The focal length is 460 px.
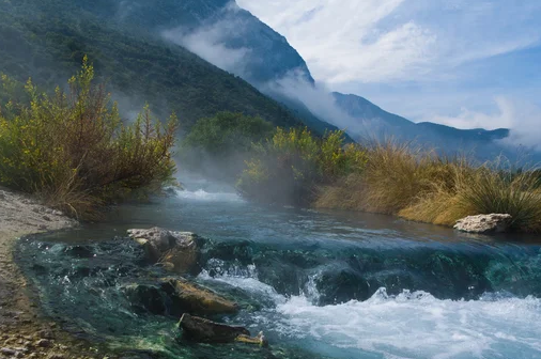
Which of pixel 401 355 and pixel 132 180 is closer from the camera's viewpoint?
pixel 401 355

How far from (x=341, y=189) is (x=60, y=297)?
10452 millimetres

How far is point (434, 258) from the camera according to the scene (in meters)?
6.40

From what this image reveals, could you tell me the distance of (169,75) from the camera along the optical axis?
46192 millimetres

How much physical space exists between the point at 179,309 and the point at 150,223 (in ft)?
13.5

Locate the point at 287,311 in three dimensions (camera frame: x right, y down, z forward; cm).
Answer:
(17, 135, 465)

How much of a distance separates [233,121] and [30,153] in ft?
79.7

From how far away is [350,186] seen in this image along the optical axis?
523 inches

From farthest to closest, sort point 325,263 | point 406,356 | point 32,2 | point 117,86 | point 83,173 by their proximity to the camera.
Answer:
point 32,2 > point 117,86 > point 83,173 > point 325,263 > point 406,356

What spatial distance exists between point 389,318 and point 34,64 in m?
35.8

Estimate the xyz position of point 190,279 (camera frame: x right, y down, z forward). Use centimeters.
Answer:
(-88, 111, 508)

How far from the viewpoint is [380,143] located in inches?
504

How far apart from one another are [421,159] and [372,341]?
28.6 feet

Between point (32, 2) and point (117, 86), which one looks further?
point (32, 2)

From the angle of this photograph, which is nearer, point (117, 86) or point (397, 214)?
point (397, 214)

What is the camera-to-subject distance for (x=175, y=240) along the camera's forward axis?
19.0ft

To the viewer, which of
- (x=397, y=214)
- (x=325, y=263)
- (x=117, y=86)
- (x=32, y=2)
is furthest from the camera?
(x=32, y=2)

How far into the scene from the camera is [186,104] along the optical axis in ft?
138

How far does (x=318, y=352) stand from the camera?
3666mm

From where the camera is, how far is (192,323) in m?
3.47

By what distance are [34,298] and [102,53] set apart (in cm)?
4290

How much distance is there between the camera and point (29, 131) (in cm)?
738

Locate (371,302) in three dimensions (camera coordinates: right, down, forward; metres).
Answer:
(1.15, 1.40, 5.17)
